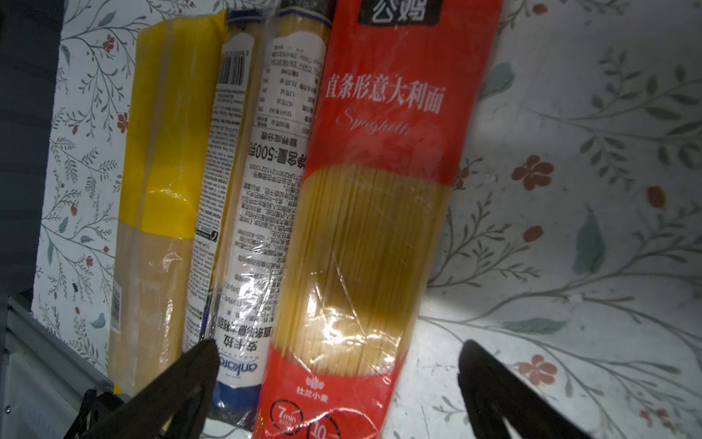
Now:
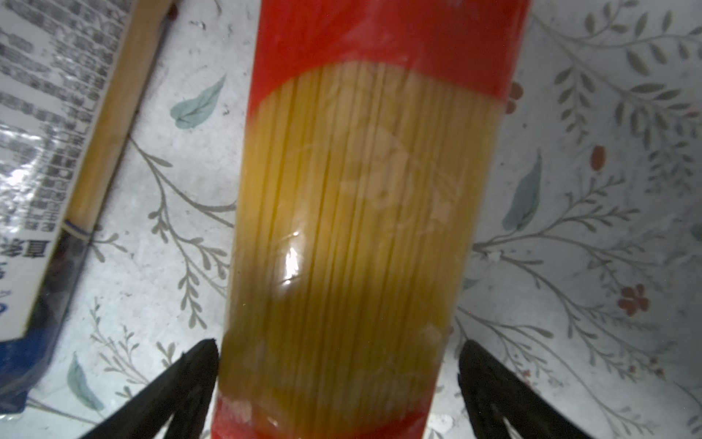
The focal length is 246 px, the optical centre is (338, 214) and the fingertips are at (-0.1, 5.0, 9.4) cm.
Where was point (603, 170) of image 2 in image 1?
[668, 205]
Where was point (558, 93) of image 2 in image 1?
[588, 158]
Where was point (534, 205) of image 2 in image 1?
[601, 249]
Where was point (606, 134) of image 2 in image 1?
[656, 176]
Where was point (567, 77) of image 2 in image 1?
[592, 145]
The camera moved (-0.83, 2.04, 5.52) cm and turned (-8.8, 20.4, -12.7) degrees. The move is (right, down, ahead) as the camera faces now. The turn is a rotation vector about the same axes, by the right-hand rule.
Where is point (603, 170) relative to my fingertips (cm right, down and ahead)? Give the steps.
Same point in image 1: (668, 205)
Lens distortion: small
Corrected for the turn = (668, 205) rotated by (8.8, -20.4, 12.7) degrees = (497, 219)
Shift in x = 497 - 603 = -106 px
Pixels from centre = 497 - 338 = 159 px
Depth = (focal length * move right - pixels from centre * move ahead) / shift = (246 * (-0.83) - 159 * 5.52) / (-106) = (-204.18 - 877.68) / (-106) = -1081.86 / (-106) = 10.2 cm
Right of the camera = (x - centre x) * depth / focal length = (603 - 338) * 10.2 / 246 = 11.0 cm
Down from the camera = (y - centre y) * depth / focal length = (170 - 214) * 10.2 / 246 = -1.8 cm
Offset = (right, down, depth) - fingertips = (11.0, -1.8, 10.2) - (-0.1, 5.0, 9.4) = (11.1, -6.8, 0.8) cm
If I closed now, would that point be between the fingertips? no
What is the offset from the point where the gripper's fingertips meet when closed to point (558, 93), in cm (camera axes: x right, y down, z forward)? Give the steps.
Same point in image 1: (588, 158)
Lens distortion: small
Corrected for the turn = (588, 158) rotated by (8.8, -20.4, 12.7) degrees = (465, 172)
Shift in x = 465 - 558 = -93 px
Pixels from centre = 465 - 338 = 127 px
Depth = (focal length * move right - pixels from centre * move ahead) / shift = (246 * (-0.83) - 127 * 5.52) / (-93) = (-204.18 - 701.04) / (-93) = -905.22 / (-93) = 9.7 cm
Right of the camera ≈ 8.7 cm
Down from the camera ≈ -4.5 cm
Offset = (right, down, depth) - fingertips = (8.7, -4.5, 9.7) - (-0.1, 5.0, 9.4) = (8.8, -9.5, 0.3) cm
If I closed now, would that point be between the fingertips? no
